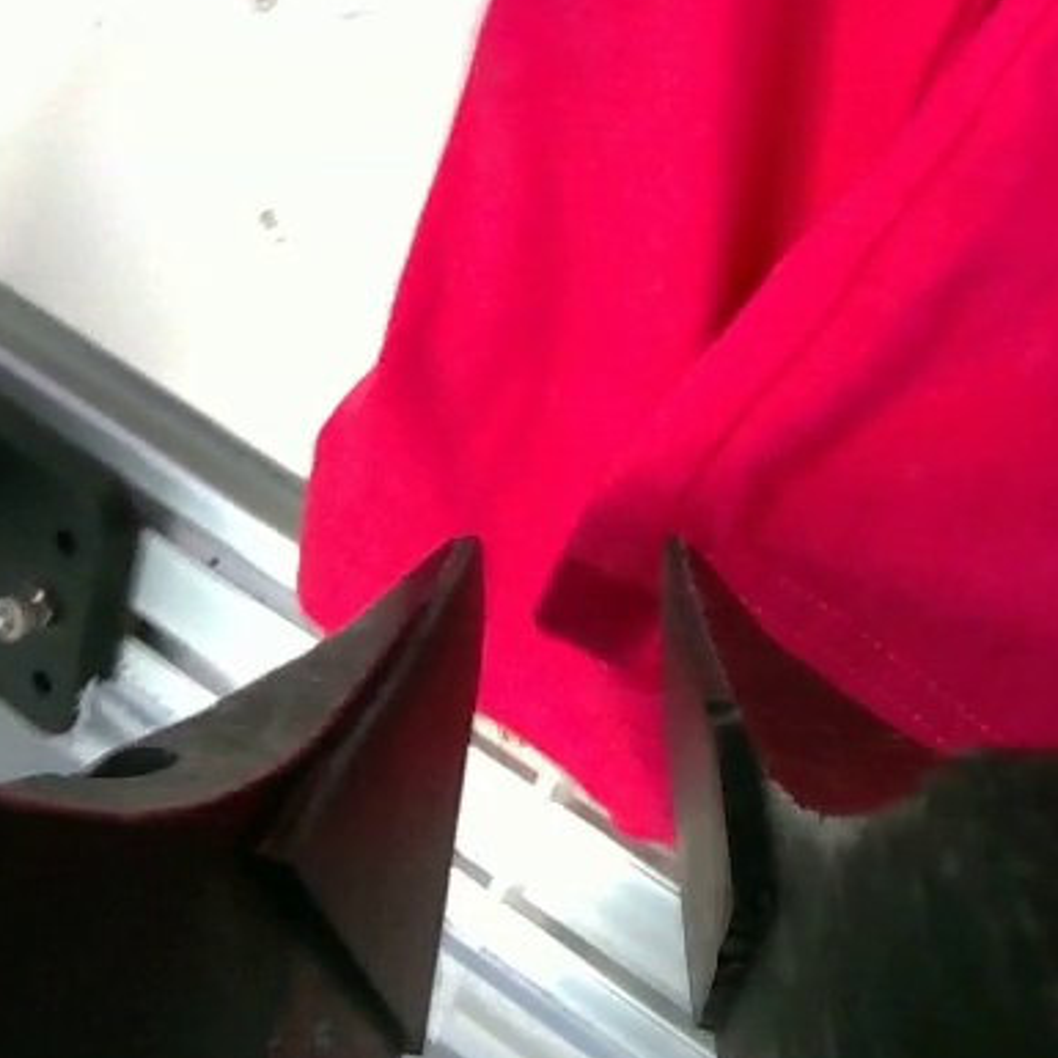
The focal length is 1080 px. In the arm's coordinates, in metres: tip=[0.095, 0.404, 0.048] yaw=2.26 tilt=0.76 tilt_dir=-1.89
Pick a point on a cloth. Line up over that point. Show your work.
Cloth: at (943, 226)
Where the gripper would land: (609, 541)
Offset right in the image ≈ 0.042 m
Offset up in the image ≈ 0.046 m
Image right, in the arm's axes = (cos(yaw), sin(yaw)) = (cos(2.26), sin(2.26)) = (-0.636, 0.772)
Image up, in the arm's axes = (-sin(yaw), cos(yaw)) = (-0.772, -0.636)
Move = offset right * image right + offset up * image up = 0.042 * (-0.636, 0.772) + 0.046 * (-0.772, -0.636) = (-0.062, 0.003) m
Goal = tip + move = (0.095, 0.404) + (-0.062, 0.003) = (0.033, 0.407) m
Distance to move = sqrt((-0.062)^2 + 0.003^2) = 0.062 m
Already lined up (within 0.02 m)? 0.062 >= 0.02, so no
